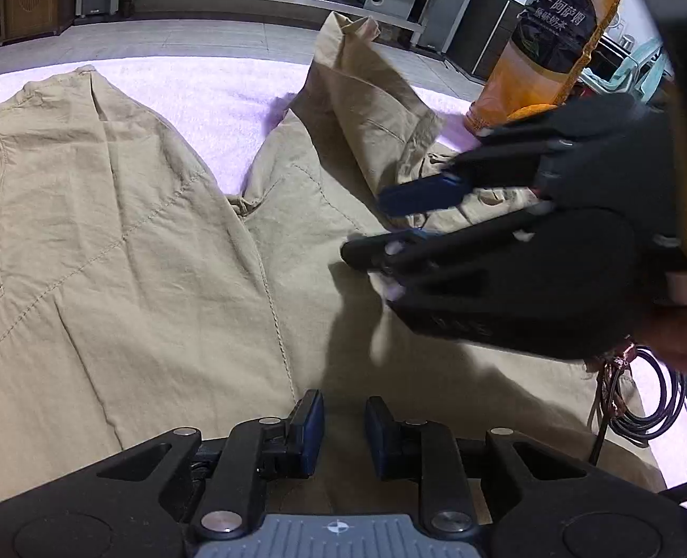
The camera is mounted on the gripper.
The spot at pixel (193, 389) lies at roughly 0.133m from the camera.
The orange drink bottle located at (549, 36) lies at roughly 0.275m from the camera.
The spot at pixel (283, 246) lies at roughly 0.185m from the camera.
The spot at pixel (569, 441) lies at roughly 0.159m from the camera.
The spot at pixel (221, 364) lies at roughly 0.143m from the camera.
The spot at pixel (365, 229) lies at roughly 0.206m from the camera.
From the orange drink bottle located at (549, 36) to the spot at pixel (210, 123) it is 0.307m.
Relative to the camera, the spot at pixel (225, 36) sits at a depth of 1.483m.
